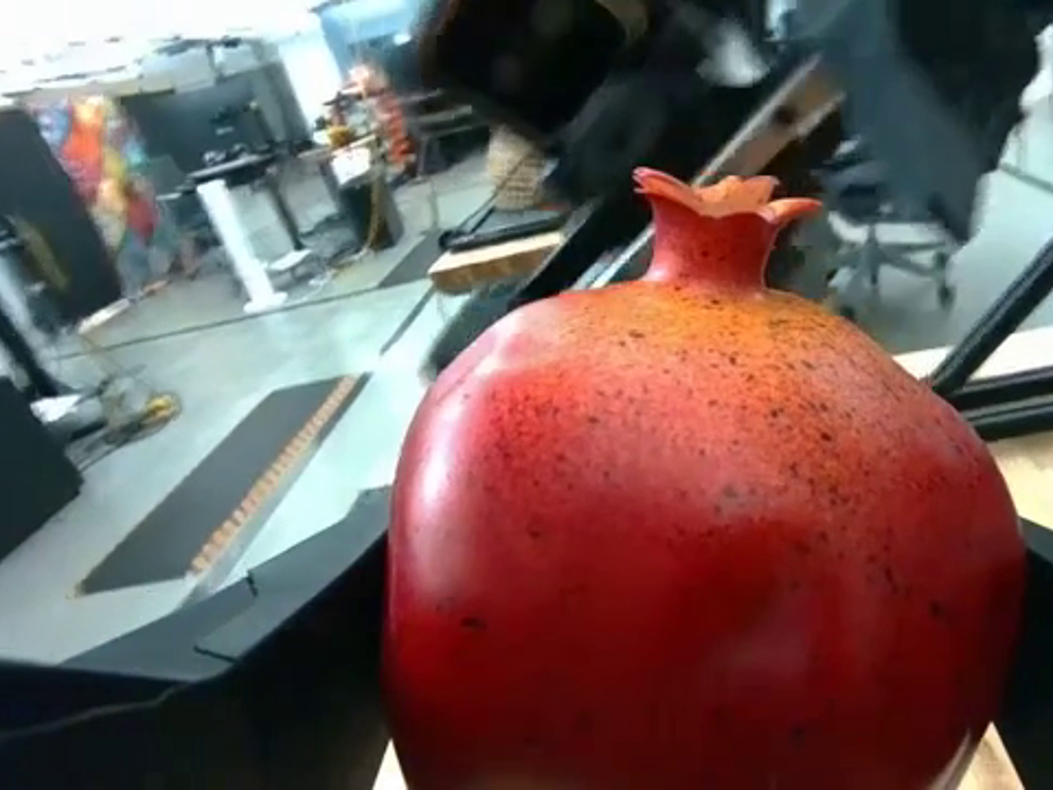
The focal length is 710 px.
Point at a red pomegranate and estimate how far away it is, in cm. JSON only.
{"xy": [709, 549], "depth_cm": 6.5}
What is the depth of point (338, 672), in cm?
7.3
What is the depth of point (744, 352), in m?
0.077
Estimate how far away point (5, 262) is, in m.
3.566
